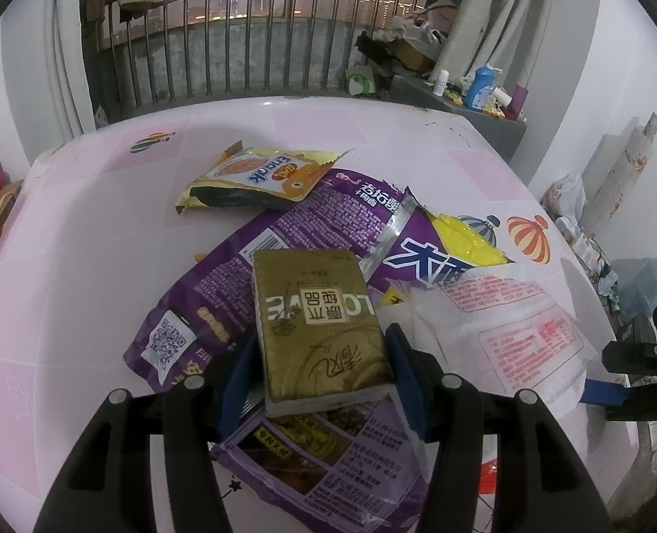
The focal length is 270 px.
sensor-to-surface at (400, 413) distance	0.100 meters.
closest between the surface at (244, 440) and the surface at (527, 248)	The surface at (244, 440).
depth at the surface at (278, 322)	0.103 meters.
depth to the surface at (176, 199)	0.181 meters.
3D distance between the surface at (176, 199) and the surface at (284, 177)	0.087 meters.
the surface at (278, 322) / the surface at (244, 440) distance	0.048 meters.
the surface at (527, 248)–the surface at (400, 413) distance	0.197 meters.
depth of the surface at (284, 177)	0.170 meters.
